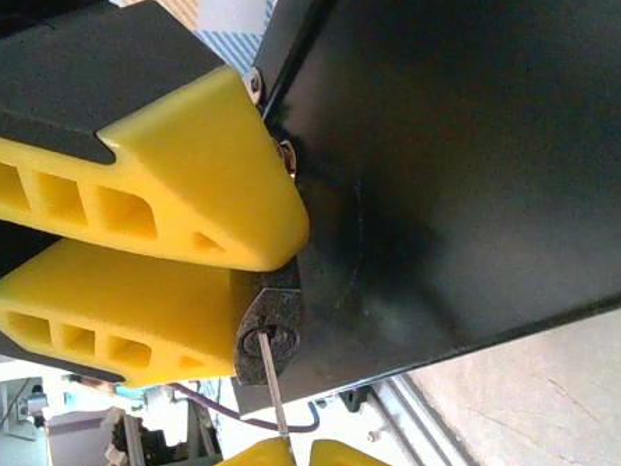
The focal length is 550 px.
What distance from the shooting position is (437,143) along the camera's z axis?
9.0cm

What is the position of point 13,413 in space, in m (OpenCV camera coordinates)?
(-0.548, 0.332, 0.968)

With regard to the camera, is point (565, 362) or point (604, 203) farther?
point (565, 362)

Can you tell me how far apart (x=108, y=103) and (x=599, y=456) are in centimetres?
28.3

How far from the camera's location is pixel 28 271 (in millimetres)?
127

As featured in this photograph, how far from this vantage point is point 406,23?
0.091m

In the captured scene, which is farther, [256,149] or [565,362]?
[565,362]

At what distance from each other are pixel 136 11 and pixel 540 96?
88mm

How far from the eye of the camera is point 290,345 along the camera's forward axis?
11.0 cm

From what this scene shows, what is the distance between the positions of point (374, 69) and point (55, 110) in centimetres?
5.6

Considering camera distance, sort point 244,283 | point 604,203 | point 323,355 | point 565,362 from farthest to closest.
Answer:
1. point 565,362
2. point 323,355
3. point 244,283
4. point 604,203

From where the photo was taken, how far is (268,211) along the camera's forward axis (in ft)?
0.338

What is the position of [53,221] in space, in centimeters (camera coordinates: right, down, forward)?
(-4.7, -0.2, 9.9)

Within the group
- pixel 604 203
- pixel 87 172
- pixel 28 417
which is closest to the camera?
pixel 604 203

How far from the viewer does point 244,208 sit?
0.100 m

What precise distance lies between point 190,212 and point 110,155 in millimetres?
16

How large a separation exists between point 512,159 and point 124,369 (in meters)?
0.099

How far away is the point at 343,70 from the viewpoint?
0.369ft

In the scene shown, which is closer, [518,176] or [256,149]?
[518,176]

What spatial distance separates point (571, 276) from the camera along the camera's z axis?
0.231ft

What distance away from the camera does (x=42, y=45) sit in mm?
103

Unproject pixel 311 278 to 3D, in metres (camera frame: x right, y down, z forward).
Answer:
(0.000, 0.012, 0.143)

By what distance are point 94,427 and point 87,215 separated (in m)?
4.262
